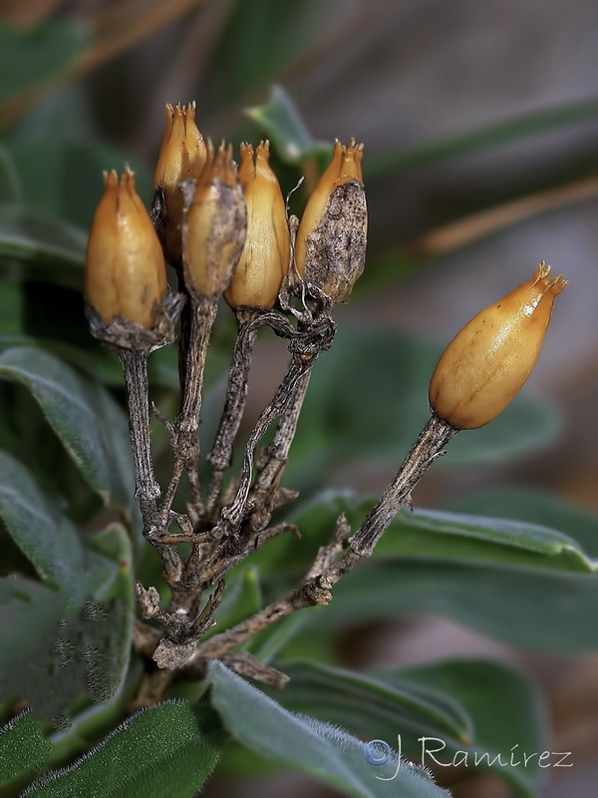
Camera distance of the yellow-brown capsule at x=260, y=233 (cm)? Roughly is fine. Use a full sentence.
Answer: The scene depth at the yellow-brown capsule at x=260, y=233 is 8cm.
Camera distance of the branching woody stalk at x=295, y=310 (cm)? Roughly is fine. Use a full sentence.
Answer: The scene depth at the branching woody stalk at x=295, y=310 is 8cm.
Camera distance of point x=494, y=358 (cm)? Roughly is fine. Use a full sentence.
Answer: The scene depth at point x=494, y=358 is 8cm.
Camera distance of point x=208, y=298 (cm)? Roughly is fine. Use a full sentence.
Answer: The scene depth at point x=208, y=298 is 8cm.
